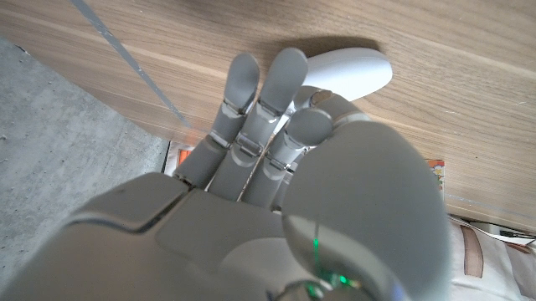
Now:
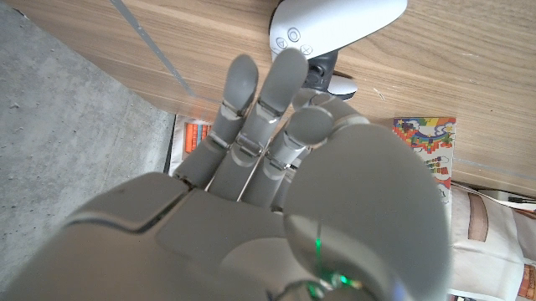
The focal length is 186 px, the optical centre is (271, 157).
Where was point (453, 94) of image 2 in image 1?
[440, 142]
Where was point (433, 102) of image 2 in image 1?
[421, 147]
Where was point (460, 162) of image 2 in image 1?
[451, 198]
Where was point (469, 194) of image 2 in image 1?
[461, 227]
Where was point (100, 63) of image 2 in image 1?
[98, 94]
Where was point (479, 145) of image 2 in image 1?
[467, 185]
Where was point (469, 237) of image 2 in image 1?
[466, 273]
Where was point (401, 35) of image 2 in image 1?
[389, 93]
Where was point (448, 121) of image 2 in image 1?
[437, 164]
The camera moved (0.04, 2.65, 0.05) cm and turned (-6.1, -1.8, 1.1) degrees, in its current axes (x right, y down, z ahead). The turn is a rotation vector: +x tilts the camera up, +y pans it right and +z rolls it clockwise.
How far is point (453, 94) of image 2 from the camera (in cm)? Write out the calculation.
In image 1: (440, 142)
Lens distortion: small, but non-square pixels can throw off triangulation
Estimated depth ≈ 24.8 cm
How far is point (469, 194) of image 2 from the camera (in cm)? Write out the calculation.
In image 1: (461, 227)
Lens distortion: small
Corrected for the turn = (461, 227) rotated by (6.1, 1.8, -1.1) degrees = (468, 203)
Disparity in y = 203 − 194 = 9 px, too small to triangulate
Estimated depth ≈ 69.0 cm
